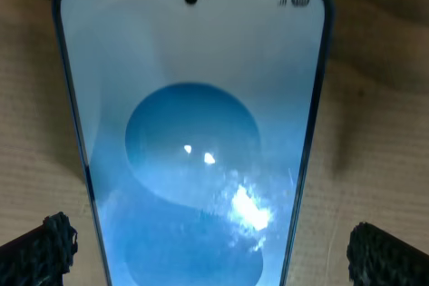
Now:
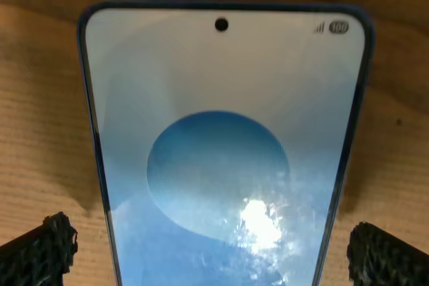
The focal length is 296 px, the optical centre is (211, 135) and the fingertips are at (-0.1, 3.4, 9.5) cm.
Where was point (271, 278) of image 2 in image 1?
[248, 244]
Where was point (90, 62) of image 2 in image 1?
[66, 36]
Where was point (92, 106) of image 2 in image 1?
[71, 82]
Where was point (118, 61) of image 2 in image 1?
[93, 35]
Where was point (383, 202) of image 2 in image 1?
[350, 169]
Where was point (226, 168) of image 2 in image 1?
[201, 139]
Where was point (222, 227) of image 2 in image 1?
[200, 197]
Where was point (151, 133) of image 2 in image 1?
[129, 106]
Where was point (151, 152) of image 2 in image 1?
[129, 125]
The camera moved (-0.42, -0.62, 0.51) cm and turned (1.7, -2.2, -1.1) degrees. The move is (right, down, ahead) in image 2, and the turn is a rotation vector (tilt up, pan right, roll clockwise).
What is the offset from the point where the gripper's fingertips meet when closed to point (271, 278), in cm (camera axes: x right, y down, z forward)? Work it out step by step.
Match in image 1: (248, 244)
Lens distortion: small
Without the rotation = (248, 244) rotated by (-1.7, 2.2, 1.1) degrees = (258, 256)
Parallax in y = 256 - 278 = -22 px
Pixels from centre = 256 - 135 = 121 px
Depth = (focal length · move down - pixels from centre · move ahead) / parallax = (296 · (-0.62) - 121 · 0.51) / (-22) = (-183.52 - 61.71) / (-22) = -245.23 / (-22) = 11.1 cm
Right of the camera = (x - centre x) · depth / focal length = (271 - 211) · 11.1 / 296 = 2.2 cm
Down from the camera = (y - centre y) · depth / focal length = (278 - 135) · 11.1 / 296 = 5.4 cm
Offset = (right, down, depth) - fingertips = (2.2, 5.4, 11.1) - (-0.1, 3.4, 9.5) = (2.3, 2.0, 1.6) cm
Between the fingers? no
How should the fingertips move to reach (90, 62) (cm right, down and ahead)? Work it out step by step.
Match in image 1: (66, 36)
Lens distortion: small
Without the rotation = (66, 36) rotated by (-1.7, 2.2, 1.1) degrees = (83, 45)
Parallax in y = 45 - 62 = -17 px
Pixels from centre = 45 - 135 = -90 px
Depth = (focal length · move down - pixels from centre · move ahead) / parallax = (296 · (-0.62) - (-90) · 0.51) / (-17) = (-183.52 - (-45.9)) / (-17) = -137.62 / (-17) = 8.1 cm
Right of the camera = (x - centre x) · depth / focal length = (90 - 211) · 8.1 / 296 = -3.3 cm
Down from the camera = (y - centre y) · depth / focal length = (62 - 135) · 8.1 / 296 = -2.0 cm
Offset = (right, down, depth) - fingertips = (-3.3, -2.0, 8.1) - (-0.1, 3.4, 9.5) = (-3.2, -5.4, -1.4) cm
Between the fingers? no
